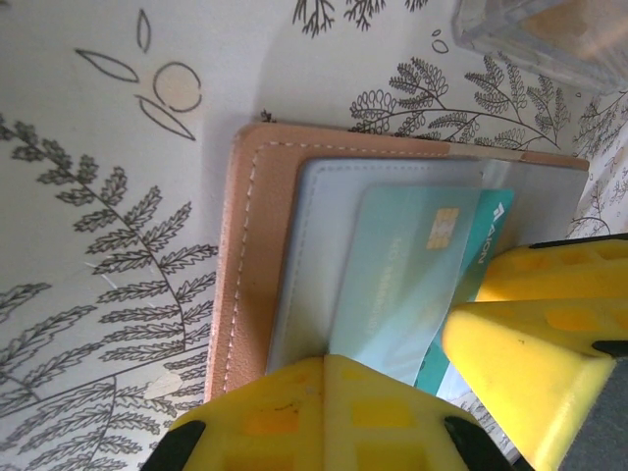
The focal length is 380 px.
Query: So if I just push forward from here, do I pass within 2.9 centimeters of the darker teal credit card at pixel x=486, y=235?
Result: nope
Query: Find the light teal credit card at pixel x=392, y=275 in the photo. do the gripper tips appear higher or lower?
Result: lower
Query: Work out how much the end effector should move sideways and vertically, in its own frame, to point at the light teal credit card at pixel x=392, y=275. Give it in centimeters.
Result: 2 centimeters to the right, then 2 centimeters up
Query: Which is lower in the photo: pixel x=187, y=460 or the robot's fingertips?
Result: pixel x=187, y=460
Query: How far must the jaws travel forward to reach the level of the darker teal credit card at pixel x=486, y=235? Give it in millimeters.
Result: 40 millimeters
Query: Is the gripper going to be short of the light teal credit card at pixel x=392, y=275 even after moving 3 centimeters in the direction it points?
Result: nope
